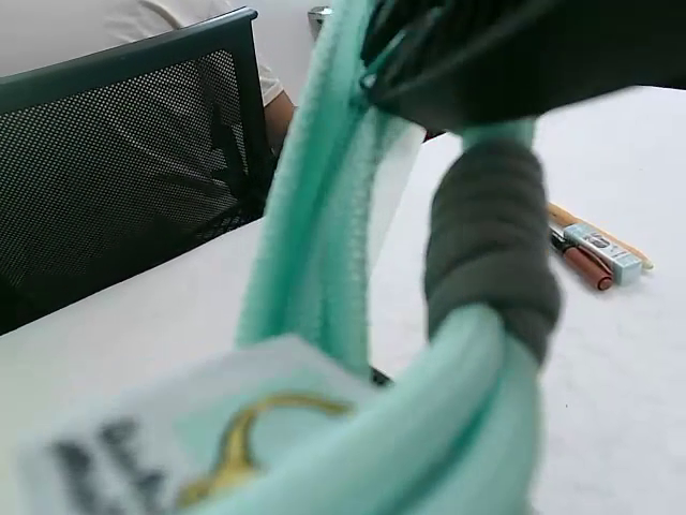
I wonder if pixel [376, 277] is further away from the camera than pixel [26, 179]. No.
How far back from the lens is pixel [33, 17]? Approx. 571 mm.
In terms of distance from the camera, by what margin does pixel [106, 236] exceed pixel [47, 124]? Approx. 86 mm.
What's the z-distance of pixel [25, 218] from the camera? Approx. 536 mm.
